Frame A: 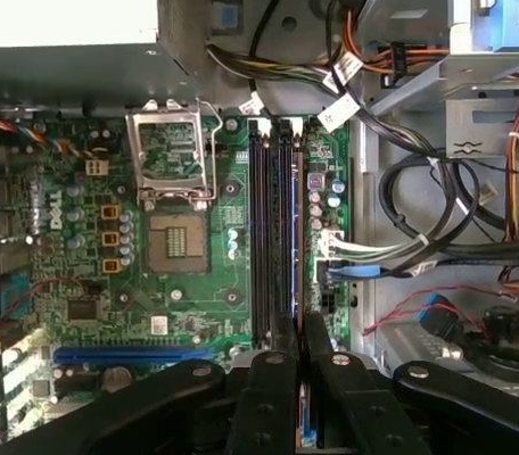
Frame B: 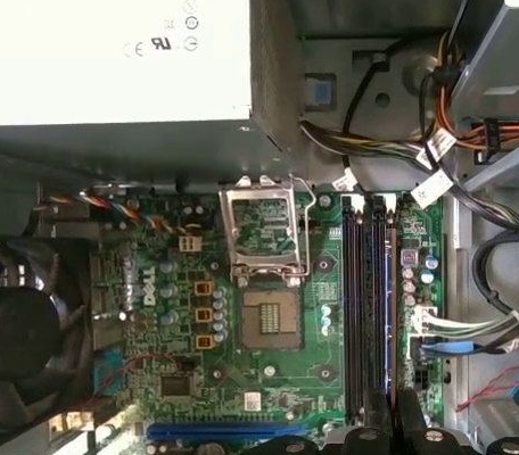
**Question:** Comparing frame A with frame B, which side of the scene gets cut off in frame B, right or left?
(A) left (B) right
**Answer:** (B) right

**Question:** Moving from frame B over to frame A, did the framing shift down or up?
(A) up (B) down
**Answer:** (B) down

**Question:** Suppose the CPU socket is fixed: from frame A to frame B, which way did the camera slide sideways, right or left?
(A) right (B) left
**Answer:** (B) left

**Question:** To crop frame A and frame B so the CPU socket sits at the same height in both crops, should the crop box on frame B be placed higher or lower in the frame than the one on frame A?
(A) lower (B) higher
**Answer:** (A) lower

